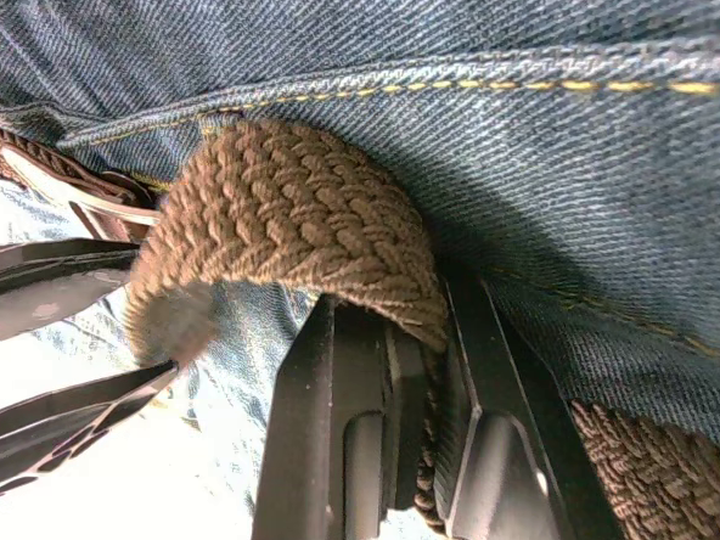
> Guess how far pixel <674, 457> is from the lens. Tell me briefly.
Pixel <674, 457> is at a depth of 73 millimetres.
> Are the camera and pixel <444, 338> separated by more than 100 millimetres? Yes or no?
No.
> What's the camera's distance to pixel <468, 184>? Tell me briefly.
Measured from the camera, pixel <468, 184> is 71 millimetres away.
> dist pixel <622, 288> to pixel <364, 201>? Tell me briefly.
The straight-line distance between pixel <622, 288> and pixel <364, 201> is 39 millimetres.
> Estimate the distance that separates pixel <468, 184> and pixel <297, 375>. Tell me briefly.
The estimated distance from pixel <297, 375> to pixel <468, 184> is 37 millimetres.
> Now find how far pixel <687, 429> is from pixel <674, 457>. Tell me briefly.
In the real scene, pixel <674, 457> and pixel <687, 429> are separated by 5 millimetres, point to point.
> Depth of pixel <297, 375> from the viewer? Tell me briefly.
In camera coordinates, pixel <297, 375> has a depth of 61 millimetres.
